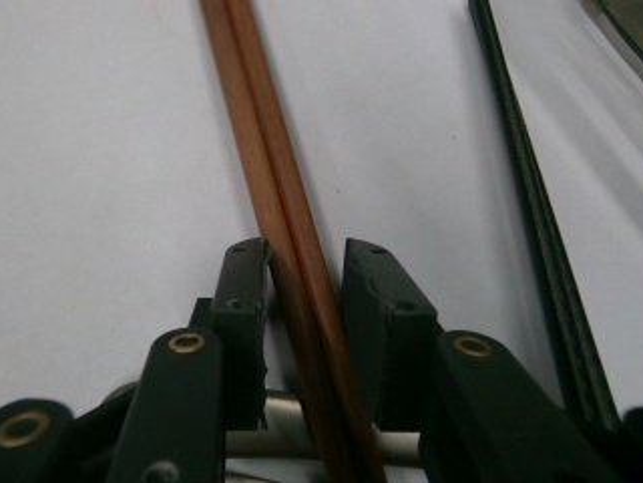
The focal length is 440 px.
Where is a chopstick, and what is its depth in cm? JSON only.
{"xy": [344, 439], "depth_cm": 8.4}
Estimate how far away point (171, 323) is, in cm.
11.0
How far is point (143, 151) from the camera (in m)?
0.123
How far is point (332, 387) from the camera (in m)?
0.087
